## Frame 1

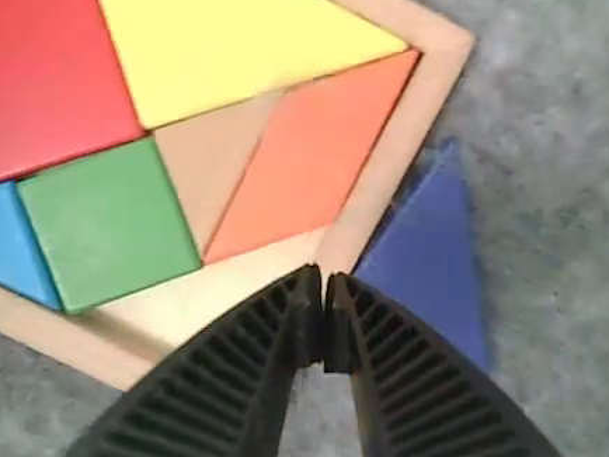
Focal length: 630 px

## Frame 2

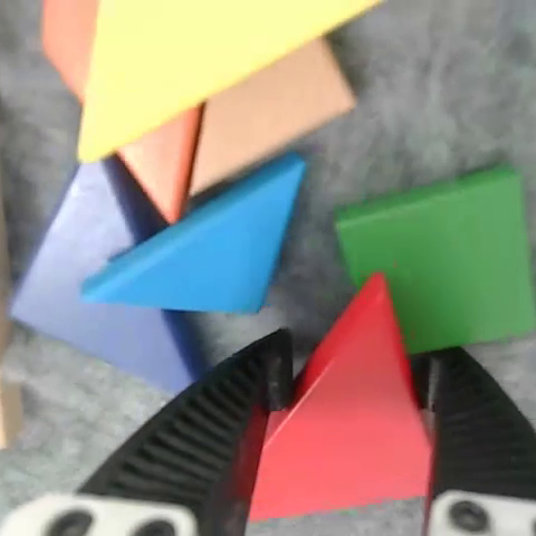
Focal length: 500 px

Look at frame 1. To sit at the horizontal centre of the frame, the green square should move right.
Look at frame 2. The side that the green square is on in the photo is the right.
